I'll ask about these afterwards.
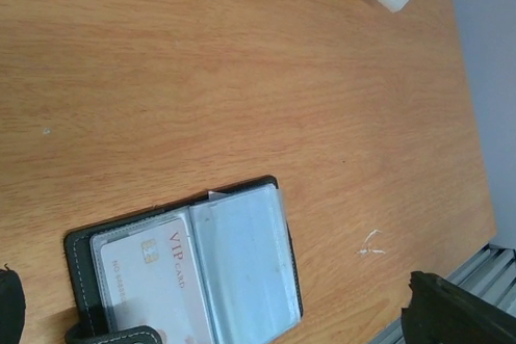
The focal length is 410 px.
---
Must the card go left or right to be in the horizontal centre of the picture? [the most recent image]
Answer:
Right
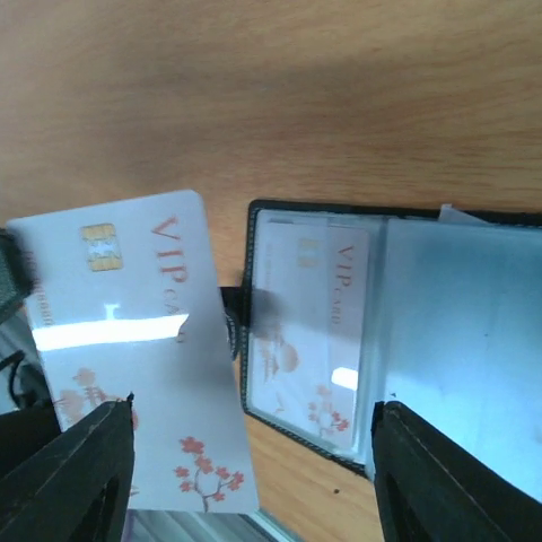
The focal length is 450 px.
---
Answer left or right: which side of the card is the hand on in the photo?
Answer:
Right
